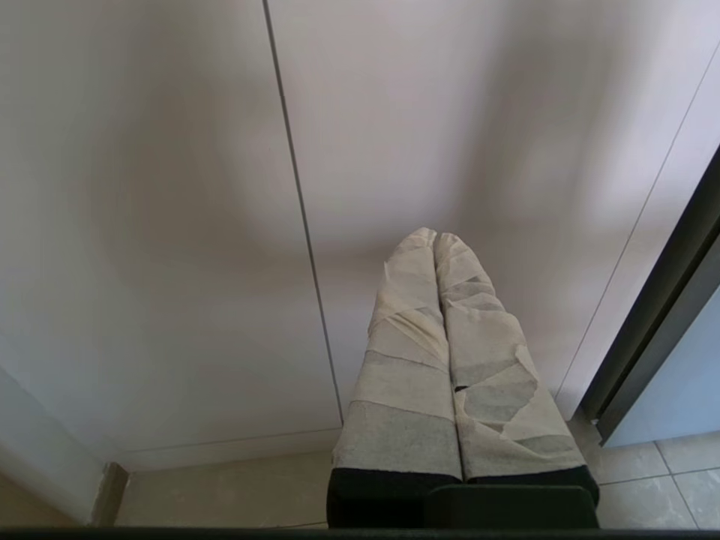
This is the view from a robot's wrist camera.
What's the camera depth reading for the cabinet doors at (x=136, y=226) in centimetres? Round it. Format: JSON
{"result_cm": 59}
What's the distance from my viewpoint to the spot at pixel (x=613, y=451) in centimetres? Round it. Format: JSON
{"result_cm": 109}
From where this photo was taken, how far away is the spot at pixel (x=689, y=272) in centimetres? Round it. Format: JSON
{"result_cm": 73}
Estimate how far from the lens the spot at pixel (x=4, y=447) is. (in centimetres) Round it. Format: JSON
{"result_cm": 74}
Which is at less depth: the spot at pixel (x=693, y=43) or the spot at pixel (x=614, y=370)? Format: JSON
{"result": "spot at pixel (x=693, y=43)"}
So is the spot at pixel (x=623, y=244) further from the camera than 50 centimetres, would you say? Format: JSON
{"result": true}
